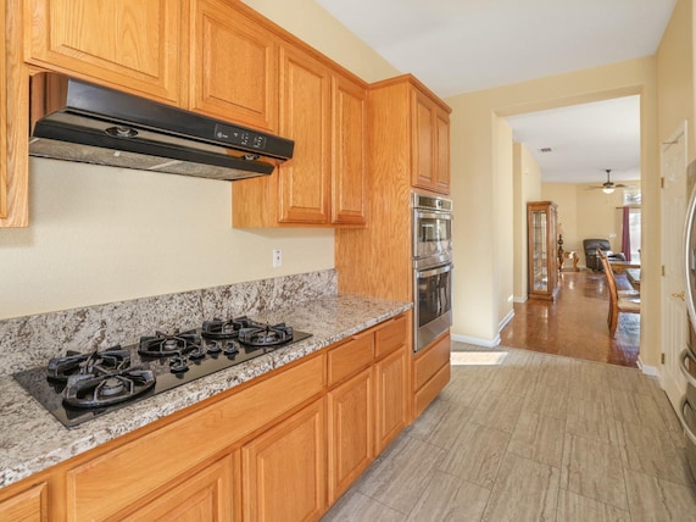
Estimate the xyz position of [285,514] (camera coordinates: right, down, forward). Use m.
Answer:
(-0.24, 0.99, 1.45)

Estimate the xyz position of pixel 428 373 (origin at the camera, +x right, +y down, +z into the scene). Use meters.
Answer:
(0.59, 0.82, 2.69)

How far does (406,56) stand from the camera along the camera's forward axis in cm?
344

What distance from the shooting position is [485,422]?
2648 mm

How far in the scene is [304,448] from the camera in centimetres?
155

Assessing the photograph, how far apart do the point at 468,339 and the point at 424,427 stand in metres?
2.08

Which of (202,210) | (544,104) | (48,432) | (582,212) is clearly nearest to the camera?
(48,432)

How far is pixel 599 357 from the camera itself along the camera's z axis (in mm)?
3889

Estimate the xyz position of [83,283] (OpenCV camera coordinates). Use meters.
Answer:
(-1.03, 0.09, 1.46)

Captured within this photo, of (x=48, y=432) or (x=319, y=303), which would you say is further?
(x=319, y=303)

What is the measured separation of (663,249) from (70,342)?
4153 millimetres

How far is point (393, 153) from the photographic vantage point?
246 cm

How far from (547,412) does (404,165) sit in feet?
7.01

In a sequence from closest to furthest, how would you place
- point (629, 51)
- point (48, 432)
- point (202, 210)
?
1. point (48, 432)
2. point (202, 210)
3. point (629, 51)

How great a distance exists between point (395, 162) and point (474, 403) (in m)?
1.98

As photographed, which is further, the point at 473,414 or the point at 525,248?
the point at 525,248

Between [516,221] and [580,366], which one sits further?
[516,221]

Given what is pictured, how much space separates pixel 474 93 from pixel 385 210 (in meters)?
2.69

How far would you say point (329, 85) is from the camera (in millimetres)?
2181

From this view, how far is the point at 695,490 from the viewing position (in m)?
1.90

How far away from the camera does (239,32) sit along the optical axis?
1.64m

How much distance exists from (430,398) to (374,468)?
786 millimetres

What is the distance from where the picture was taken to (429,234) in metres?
2.62
